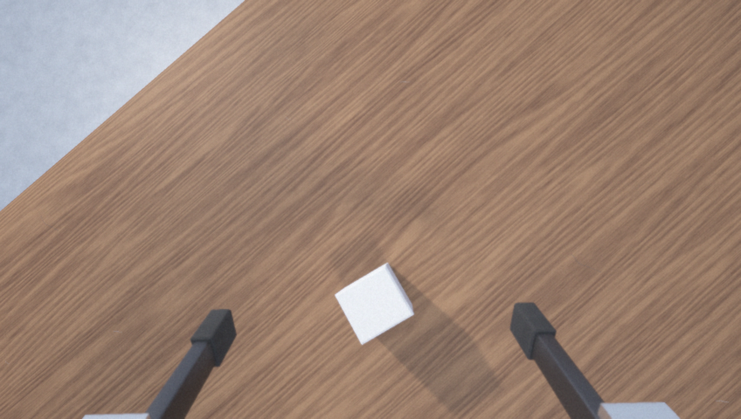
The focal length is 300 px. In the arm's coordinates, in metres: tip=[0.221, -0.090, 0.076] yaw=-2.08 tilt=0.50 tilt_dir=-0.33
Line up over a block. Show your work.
Block: pixel (375, 303)
Where the gripper would land: (380, 299)
Offset right in the picture ≈ -0.002 m
Offset up in the picture ≈ -0.002 m
Picture right, in the arm's axes = (cos(yaw), sin(yaw)) = (cos(-2.08), sin(-2.08)) = (-0.487, -0.873)
Picture up, in the arm's axes = (-sin(yaw), cos(yaw)) = (0.873, -0.487)
Move = offset right × picture right + offset up × picture up = -0.002 × (-0.487, -0.873) + (-0.002) × (0.873, -0.487) = (-0.001, 0.003) m
Target = tip + move = (0.221, -0.090) + (-0.001, 0.003) = (0.220, -0.087) m
Length of the move = √((-0.001)² + 0.003²) = 0.003 m
Lined up to begin with (within 0.02 m)? 0.003 < 0.02, so yes
